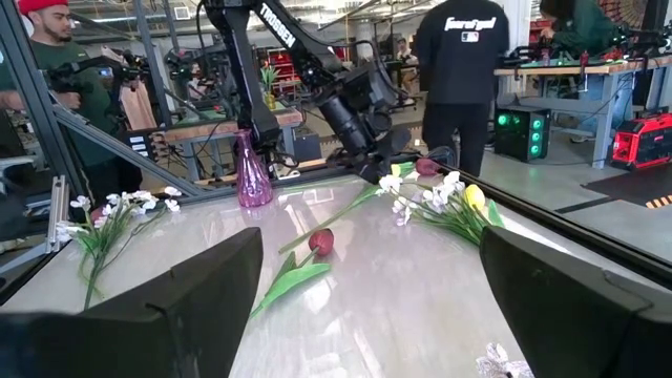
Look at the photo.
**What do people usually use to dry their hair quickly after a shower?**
A hair dryer

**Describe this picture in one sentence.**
A robot's dark gripper fingers frame a pale tabletop scattered with artificial-looking flowers and a purple-pink vase, with a black robot arm and people working in a busy workshop behind.

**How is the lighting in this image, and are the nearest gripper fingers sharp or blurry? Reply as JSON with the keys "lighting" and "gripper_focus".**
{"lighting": "bright", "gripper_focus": "blurry"}

**Can you tell me which is farther away, the table seen at x=368, y=275 or pixel x=557, y=33?**
pixel x=557, y=33

